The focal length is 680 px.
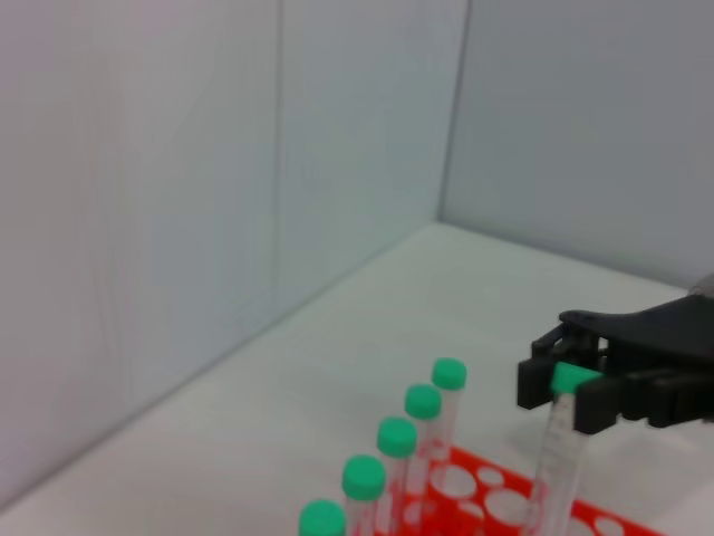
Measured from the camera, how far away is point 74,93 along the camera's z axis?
37.3 cm

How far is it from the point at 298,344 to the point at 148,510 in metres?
0.221

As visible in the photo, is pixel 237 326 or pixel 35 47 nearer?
pixel 35 47

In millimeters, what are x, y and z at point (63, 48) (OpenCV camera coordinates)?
(-150, -116, 359)

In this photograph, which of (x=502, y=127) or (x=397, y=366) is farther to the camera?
(x=502, y=127)

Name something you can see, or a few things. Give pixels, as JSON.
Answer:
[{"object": "tube", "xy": [555, 469]}]

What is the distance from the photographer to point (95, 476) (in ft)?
1.509

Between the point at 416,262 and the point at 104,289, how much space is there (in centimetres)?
43.6

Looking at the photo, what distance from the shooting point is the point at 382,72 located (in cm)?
66.8

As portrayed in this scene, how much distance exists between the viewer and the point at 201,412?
1.734ft

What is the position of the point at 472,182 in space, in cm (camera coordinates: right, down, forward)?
(16.1, -11.6, 89.3)

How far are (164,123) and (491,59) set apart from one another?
505 millimetres

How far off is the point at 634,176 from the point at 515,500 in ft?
1.684

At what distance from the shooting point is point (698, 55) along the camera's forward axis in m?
0.716

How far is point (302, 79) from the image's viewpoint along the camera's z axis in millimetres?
555

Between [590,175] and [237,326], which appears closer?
[237,326]

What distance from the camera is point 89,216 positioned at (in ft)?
1.355

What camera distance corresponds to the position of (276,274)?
0.623m
